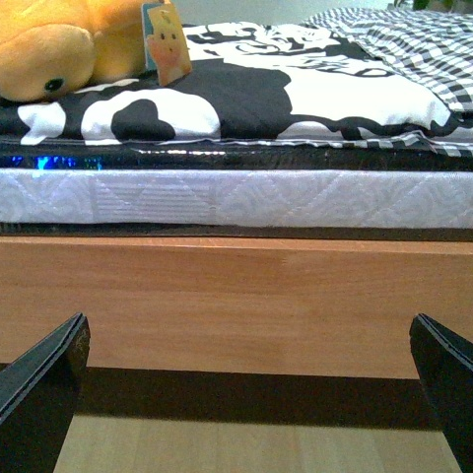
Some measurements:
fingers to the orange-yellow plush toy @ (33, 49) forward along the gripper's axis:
28.9 cm
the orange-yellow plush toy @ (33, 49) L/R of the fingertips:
left
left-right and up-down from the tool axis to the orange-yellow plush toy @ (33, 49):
left: 16.2 cm / up: 4.5 cm
